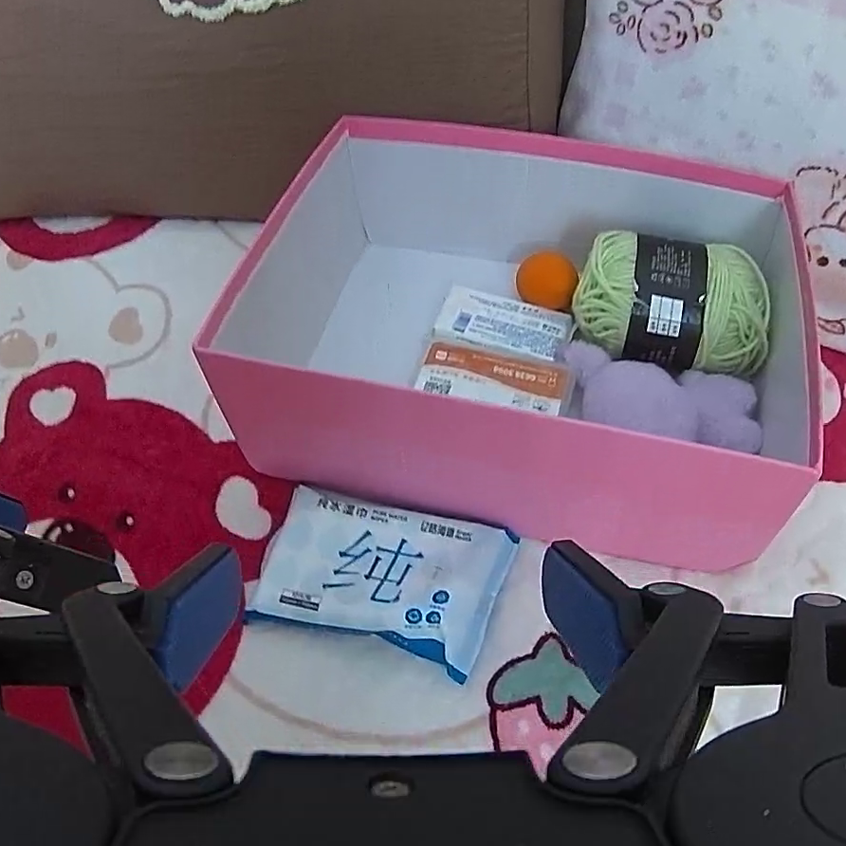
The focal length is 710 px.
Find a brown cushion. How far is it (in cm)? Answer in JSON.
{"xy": [65, 94], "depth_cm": 48.4}
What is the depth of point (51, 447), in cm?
41.7
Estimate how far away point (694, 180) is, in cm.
38.6
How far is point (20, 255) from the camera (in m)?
0.549
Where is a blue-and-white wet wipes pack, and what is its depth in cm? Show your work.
Location: (419, 581)
Endpoints: (272, 542), (491, 609)
Span in the image = √((491 - 272)² + (609 - 542)²) = 229 px
Actual span ≈ 10.7 cm
Depth = focal length × actual span / span in the image = 710 × 10.7 / 229 = 33.2 cm
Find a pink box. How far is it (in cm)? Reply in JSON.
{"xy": [308, 346], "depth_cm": 43.2}
